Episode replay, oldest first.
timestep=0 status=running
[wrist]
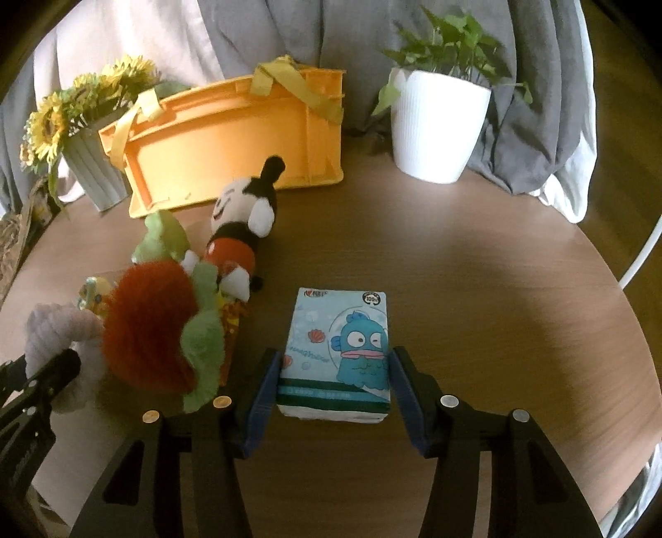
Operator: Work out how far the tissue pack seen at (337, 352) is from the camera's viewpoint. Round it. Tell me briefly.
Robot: Looks like 11 cm.
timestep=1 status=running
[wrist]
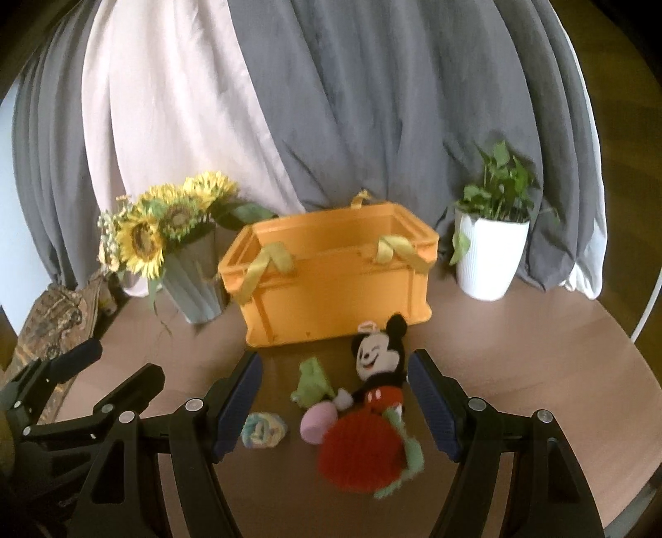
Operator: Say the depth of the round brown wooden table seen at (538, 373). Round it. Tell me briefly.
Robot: 25 cm from the camera.
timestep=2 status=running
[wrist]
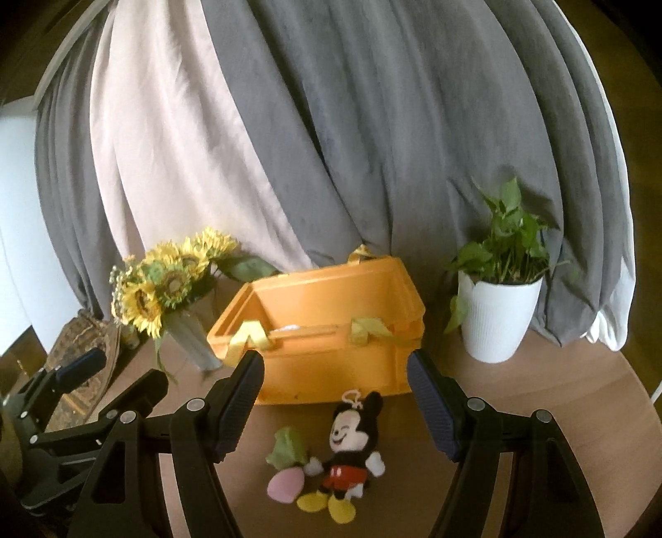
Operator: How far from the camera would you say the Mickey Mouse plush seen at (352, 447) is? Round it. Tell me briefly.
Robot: The Mickey Mouse plush seen at (352, 447) sits about 24 cm away.
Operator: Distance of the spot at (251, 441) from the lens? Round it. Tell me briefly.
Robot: It's 31 cm away.
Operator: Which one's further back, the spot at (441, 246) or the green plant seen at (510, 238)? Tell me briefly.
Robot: The spot at (441, 246), I'd say.
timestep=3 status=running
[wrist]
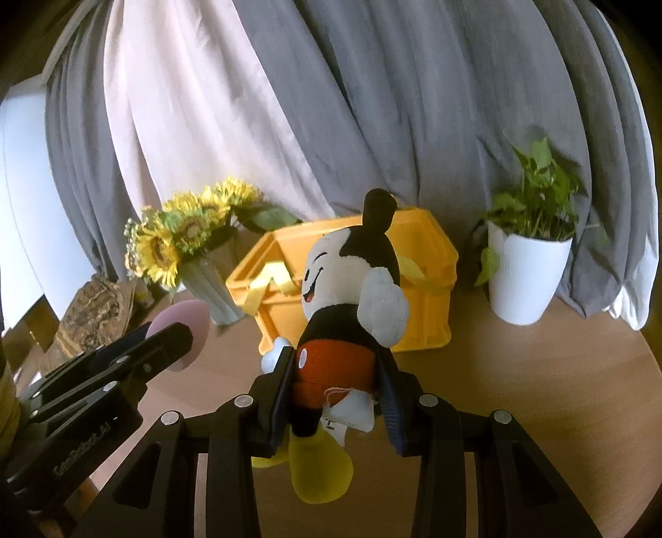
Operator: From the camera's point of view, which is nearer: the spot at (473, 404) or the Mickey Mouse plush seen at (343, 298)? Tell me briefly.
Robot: It's the Mickey Mouse plush seen at (343, 298).
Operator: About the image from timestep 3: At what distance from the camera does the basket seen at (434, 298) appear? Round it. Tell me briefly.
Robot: Close to 29 cm.
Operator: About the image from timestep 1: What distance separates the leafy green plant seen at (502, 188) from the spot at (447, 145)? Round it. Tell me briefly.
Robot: I'd say 19 cm.
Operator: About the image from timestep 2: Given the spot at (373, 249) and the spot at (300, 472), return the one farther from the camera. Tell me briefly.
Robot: The spot at (373, 249) is the more distant one.
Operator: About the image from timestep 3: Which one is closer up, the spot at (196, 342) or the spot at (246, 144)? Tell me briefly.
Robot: It's the spot at (196, 342).
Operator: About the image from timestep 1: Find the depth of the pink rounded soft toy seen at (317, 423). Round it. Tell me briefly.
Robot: Close to 23 cm.
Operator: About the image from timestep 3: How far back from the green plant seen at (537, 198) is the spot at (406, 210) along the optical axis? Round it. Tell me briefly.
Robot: Something like 17 cm.
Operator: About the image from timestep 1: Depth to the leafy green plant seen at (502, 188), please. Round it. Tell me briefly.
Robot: That's 32 cm.
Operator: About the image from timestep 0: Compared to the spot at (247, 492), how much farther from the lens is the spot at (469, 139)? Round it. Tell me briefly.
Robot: 16 cm more distance.
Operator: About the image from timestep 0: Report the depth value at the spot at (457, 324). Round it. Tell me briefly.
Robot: I'd say 17 cm.
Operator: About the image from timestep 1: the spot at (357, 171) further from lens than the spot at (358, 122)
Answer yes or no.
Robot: yes
